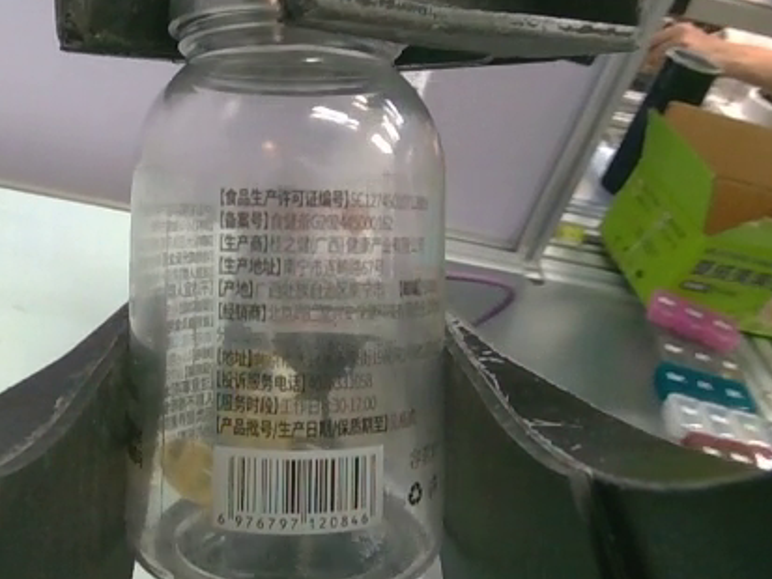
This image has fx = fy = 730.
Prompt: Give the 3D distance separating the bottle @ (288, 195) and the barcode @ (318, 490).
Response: approximately 4.0 cm

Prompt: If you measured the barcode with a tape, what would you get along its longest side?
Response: approximately 2.3 cm

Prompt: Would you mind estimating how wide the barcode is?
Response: approximately 1.1 cm

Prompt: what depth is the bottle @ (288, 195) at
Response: approximately 10.4 cm

